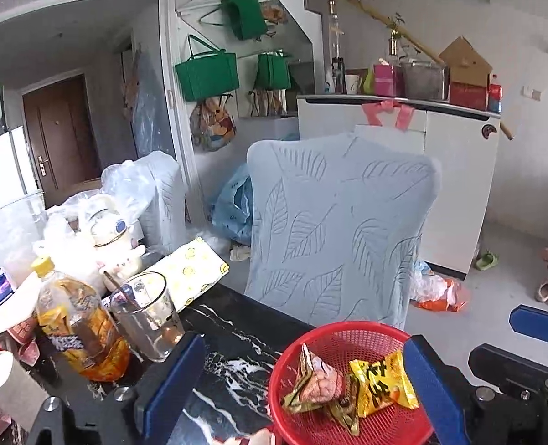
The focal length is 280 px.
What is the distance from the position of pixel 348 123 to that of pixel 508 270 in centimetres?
147.6

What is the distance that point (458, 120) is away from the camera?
110.3 cm

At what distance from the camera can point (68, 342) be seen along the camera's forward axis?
0.27 m

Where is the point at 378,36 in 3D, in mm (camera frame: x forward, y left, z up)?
(1976, -860, 1704)

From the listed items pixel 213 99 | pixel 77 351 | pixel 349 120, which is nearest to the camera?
pixel 77 351

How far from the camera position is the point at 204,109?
1893 millimetres

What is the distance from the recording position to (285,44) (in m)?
2.26

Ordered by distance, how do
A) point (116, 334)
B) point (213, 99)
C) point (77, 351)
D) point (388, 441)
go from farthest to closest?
point (213, 99) > point (116, 334) > point (77, 351) > point (388, 441)

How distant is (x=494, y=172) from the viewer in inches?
73.40

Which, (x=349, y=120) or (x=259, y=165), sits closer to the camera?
(x=259, y=165)

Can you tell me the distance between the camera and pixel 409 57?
137.7 centimetres

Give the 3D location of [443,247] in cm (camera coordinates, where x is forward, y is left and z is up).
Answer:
(143.6, -99.6, -12.4)

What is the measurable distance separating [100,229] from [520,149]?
2731mm

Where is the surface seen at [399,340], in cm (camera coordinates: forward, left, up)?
(27.9, -14.4, -13.4)

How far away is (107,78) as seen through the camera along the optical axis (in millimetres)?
2507

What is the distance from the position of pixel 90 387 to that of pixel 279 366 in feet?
1.00

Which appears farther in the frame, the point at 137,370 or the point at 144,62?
the point at 144,62

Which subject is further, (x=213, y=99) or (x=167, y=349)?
(x=213, y=99)

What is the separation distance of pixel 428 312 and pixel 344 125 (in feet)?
3.71

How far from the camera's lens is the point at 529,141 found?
5.058 ft

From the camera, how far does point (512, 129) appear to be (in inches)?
63.62

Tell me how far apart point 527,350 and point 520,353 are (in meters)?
0.07

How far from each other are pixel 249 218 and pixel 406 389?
1491 millimetres
